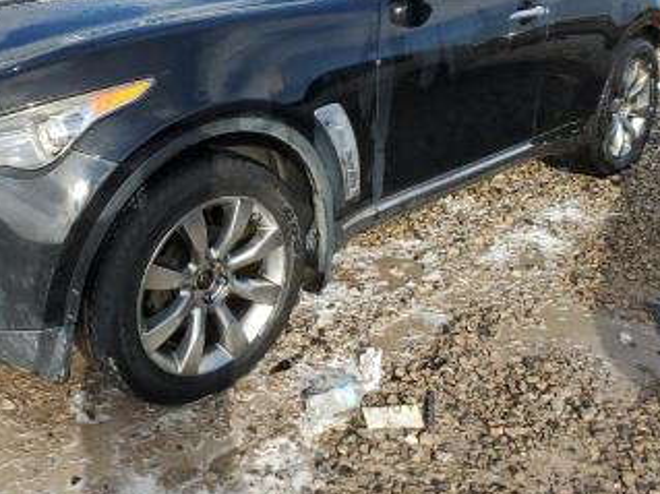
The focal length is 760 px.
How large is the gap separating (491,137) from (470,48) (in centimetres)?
49

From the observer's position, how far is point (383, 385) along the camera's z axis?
9.09 feet

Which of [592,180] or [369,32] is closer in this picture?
[369,32]

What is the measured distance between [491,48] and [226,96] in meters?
1.47

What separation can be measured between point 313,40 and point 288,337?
115cm

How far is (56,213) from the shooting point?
1.95m

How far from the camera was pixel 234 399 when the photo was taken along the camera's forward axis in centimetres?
264

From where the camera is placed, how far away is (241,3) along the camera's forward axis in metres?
2.61

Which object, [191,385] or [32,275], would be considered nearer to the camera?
[32,275]

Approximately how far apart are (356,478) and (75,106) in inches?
53.2

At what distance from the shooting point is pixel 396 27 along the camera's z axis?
279cm

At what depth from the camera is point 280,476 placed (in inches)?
91.6

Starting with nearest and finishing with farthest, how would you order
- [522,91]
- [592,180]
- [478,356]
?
[478,356], [522,91], [592,180]

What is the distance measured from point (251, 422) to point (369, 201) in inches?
36.7

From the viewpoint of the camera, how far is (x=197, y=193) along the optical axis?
7.34 ft

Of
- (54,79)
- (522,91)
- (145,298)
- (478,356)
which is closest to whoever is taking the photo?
(54,79)

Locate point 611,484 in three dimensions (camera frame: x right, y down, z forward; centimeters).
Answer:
(79, 67, 243)

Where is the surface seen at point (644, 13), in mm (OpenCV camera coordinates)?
(1760, -1337, 4490)

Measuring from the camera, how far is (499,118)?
3500 millimetres

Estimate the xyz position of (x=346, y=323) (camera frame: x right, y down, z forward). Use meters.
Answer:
(0.06, 0.30, 3.13)

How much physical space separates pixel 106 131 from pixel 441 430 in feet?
4.67

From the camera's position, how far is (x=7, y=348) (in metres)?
2.06

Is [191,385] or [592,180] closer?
[191,385]
